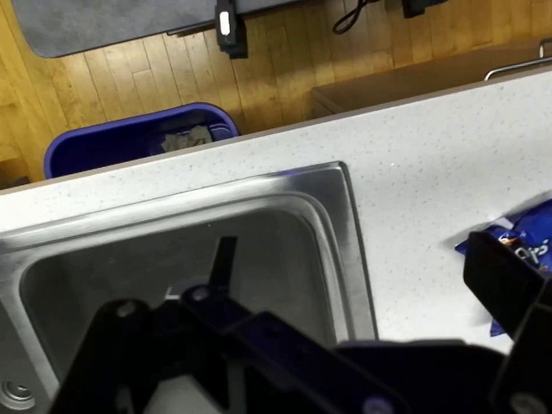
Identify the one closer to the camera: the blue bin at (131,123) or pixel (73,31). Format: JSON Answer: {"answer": "pixel (73,31)"}
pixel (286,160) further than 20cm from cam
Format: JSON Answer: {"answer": true}
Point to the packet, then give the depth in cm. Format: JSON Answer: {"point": [551, 221], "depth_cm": 43.6}
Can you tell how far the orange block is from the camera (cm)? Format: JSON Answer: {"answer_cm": null}
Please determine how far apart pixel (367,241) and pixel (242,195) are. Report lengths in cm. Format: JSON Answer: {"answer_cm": 15.2}
